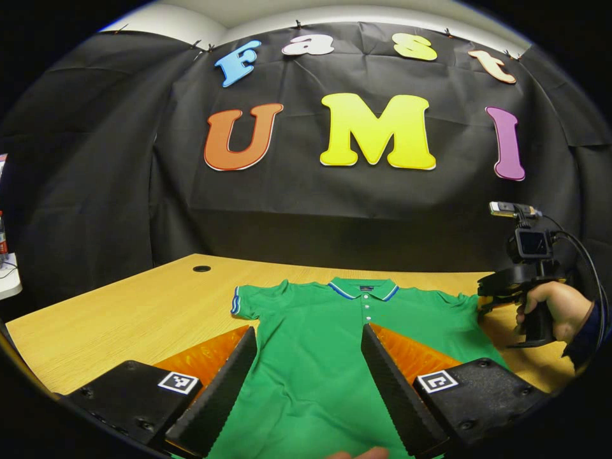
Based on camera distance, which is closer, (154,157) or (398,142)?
(398,142)

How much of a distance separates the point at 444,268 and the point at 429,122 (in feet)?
1.71

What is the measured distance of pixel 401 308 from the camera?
33.1cm

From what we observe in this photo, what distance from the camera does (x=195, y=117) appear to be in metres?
0.60

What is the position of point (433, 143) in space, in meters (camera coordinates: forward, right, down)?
(0.462, 0.368, -0.288)

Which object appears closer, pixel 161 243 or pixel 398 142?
pixel 398 142

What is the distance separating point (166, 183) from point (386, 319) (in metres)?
0.87

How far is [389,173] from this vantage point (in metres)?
0.51

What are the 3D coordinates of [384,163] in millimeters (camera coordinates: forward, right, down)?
(509, 214, -209)

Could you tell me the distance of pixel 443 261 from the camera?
520 mm

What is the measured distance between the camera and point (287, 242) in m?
0.61

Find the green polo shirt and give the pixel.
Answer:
[326,357]

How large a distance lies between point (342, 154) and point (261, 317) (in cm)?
49.3

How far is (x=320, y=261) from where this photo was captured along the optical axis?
1.971 feet

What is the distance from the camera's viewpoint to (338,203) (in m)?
0.55

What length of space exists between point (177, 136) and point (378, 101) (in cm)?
74.7

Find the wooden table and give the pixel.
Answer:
[122, 319]

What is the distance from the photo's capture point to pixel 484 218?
0.46 metres

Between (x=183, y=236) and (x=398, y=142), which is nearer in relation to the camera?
(x=398, y=142)
